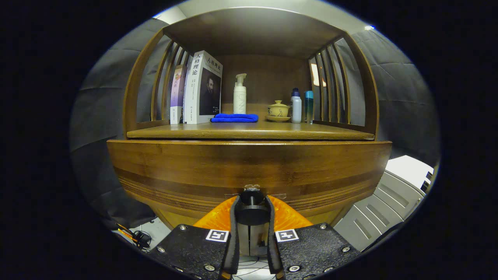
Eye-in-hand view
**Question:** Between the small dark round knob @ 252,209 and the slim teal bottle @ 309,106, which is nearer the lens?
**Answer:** Pretty sure it's the small dark round knob.

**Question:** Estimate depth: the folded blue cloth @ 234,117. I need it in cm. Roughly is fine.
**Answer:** About 37 cm from the camera.

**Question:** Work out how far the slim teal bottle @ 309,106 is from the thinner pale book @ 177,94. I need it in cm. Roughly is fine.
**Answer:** Somewhere around 46 cm.

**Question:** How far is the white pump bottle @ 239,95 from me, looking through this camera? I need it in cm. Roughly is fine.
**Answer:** I'd say 39 cm.

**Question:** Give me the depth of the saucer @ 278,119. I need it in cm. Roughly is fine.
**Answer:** 40 cm, roughly.

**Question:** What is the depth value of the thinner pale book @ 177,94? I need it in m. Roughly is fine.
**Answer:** I'd say 0.32 m.

